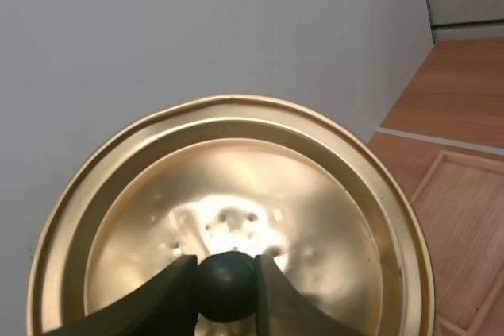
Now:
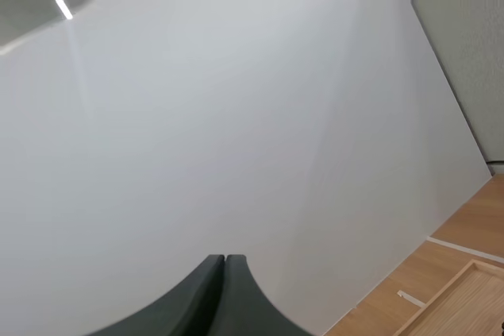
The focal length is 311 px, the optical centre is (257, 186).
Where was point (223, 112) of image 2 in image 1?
[168, 55]
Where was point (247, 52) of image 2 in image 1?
out of view
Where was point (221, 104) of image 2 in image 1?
[162, 41]
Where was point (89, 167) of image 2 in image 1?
out of view
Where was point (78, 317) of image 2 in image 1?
out of view
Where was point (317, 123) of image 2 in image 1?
[302, 51]
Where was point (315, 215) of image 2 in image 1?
hidden
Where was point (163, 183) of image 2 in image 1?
hidden
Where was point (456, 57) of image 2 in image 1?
out of view
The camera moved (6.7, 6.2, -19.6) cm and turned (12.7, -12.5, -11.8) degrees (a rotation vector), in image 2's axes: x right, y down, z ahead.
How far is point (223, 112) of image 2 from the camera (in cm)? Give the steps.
In image 1: (168, 55)
Lens distortion: small
With the camera's turn undone = (168, 55) rotated by (-12.7, 12.5, 11.8) degrees = (260, 126)
Shift in x = 260 - 223 = 37 px
Pixels from centre = 260 - 257 = 3 px
Depth = (focal length * move right - pixels from centre * move ahead) / shift = (311 * 6.7 - 3 * (-19.6)) / 37 = (2083.7 - (-58.8)) / 37 = 2142.5 / 37 = 57.9 cm
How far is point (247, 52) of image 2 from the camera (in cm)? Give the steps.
In image 1: out of view, so can't triangulate
Estimated depth: about 58.9 cm
